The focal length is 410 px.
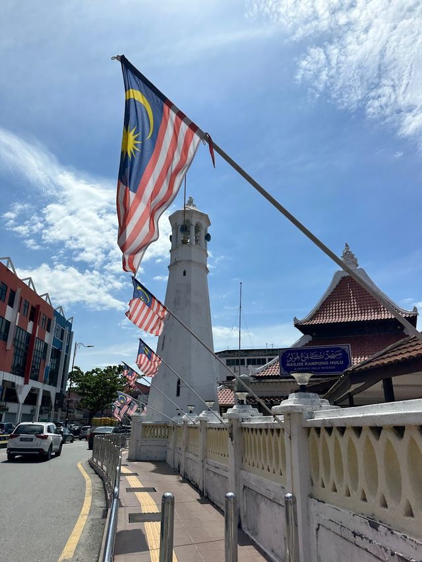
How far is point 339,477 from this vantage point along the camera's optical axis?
396 cm

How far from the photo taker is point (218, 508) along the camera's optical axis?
875 centimetres

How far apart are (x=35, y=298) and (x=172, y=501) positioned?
1910 inches

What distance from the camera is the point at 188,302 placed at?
25.2 meters

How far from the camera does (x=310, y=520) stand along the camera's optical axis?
14.4 feet

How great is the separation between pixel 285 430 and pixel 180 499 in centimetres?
582

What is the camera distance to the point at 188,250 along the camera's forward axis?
26.4m

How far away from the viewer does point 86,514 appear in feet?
28.2

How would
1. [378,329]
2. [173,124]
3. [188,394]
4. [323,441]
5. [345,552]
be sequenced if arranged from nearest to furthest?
[345,552], [323,441], [173,124], [378,329], [188,394]

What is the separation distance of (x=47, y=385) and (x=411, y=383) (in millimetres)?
51043

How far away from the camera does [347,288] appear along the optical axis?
20.5m

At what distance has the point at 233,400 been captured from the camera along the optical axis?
938 inches

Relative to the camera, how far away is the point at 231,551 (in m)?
2.91

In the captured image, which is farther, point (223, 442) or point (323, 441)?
point (223, 442)

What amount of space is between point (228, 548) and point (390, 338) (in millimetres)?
16177

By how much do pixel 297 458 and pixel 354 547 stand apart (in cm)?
127

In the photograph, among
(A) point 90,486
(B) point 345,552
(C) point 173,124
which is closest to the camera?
(B) point 345,552

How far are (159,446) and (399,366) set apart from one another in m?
14.9

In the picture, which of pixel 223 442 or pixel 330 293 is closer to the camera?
pixel 223 442

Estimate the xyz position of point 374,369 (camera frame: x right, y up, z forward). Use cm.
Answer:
(351, -191, 877)

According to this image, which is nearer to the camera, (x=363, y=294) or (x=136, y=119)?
(x=136, y=119)

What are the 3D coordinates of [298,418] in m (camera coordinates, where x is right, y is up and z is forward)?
(1.04, -1.64, 4.86)

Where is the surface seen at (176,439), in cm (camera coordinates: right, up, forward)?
(-143, -654, 1688)
